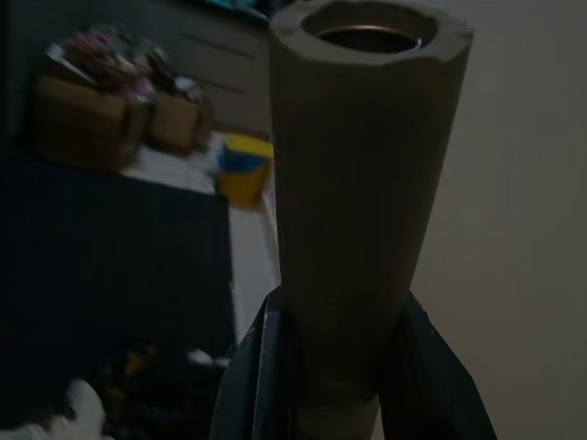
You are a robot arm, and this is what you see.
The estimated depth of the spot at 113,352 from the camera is 0.838 m.
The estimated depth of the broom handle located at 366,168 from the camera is 0.056 m.
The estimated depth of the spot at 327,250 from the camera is 0.065 m.
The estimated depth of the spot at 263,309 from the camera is 0.083 m.
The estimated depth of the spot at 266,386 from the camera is 0.069 m.
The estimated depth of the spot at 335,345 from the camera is 0.077 m.
